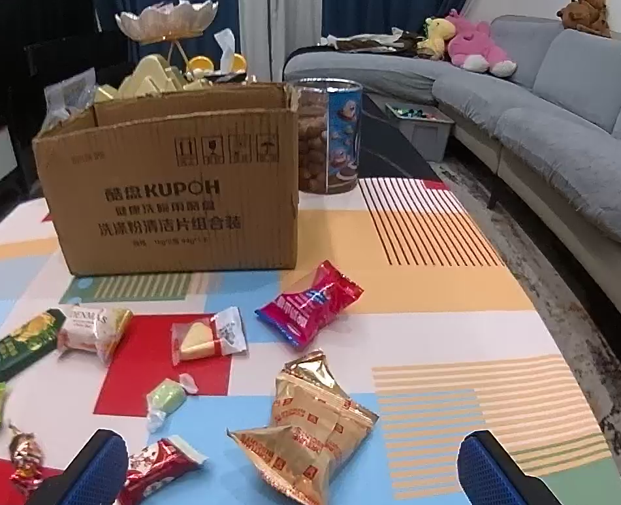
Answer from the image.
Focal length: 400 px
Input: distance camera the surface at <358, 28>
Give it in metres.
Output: 2.466 m
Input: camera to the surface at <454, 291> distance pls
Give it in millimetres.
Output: 358 mm
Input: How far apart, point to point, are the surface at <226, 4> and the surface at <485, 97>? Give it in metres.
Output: 1.817 m
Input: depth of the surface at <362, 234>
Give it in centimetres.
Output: 43.9 cm
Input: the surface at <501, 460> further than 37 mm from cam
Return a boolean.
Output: true
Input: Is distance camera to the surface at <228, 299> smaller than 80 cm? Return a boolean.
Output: true
